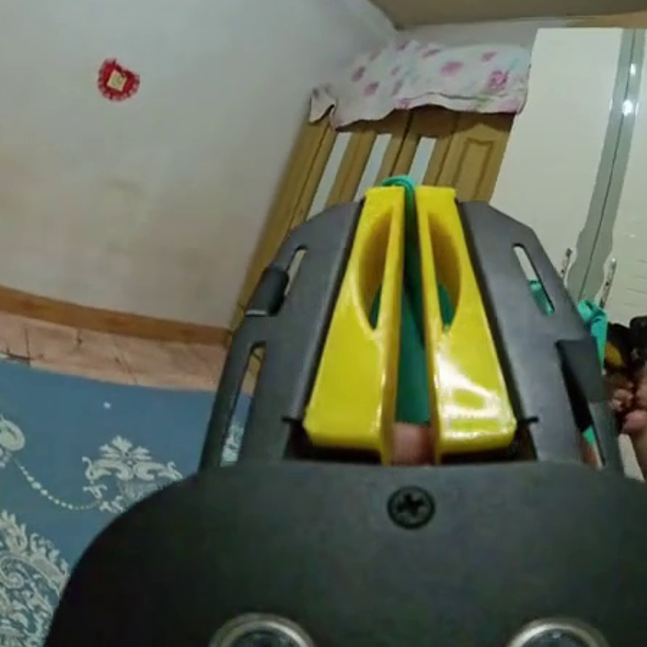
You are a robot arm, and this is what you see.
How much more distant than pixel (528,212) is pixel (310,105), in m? 1.48
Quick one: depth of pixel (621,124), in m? 1.54
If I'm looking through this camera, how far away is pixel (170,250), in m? 3.35
